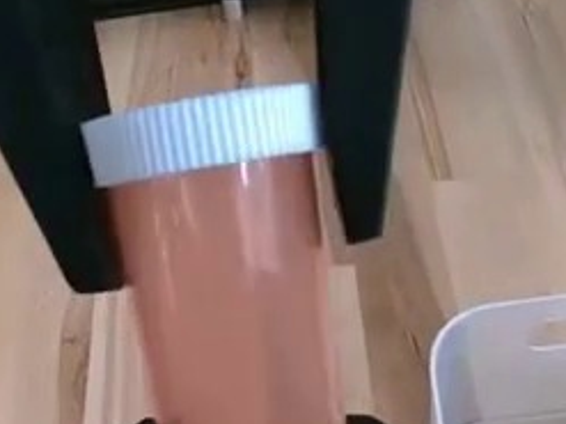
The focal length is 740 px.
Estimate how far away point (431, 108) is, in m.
0.408
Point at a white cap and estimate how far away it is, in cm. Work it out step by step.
Pixel: (244, 124)
Opposite edges: (88, 153), (314, 113)
Span in pixels = √((314 - 88)² + (153 - 113)²) = 230 px
Actual span ≈ 2.5 cm
Depth = focal length × actual span / span in pixels = 740 × 2.5 / 230 = 8.0 cm
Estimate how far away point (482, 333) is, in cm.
25.9
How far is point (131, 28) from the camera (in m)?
0.486
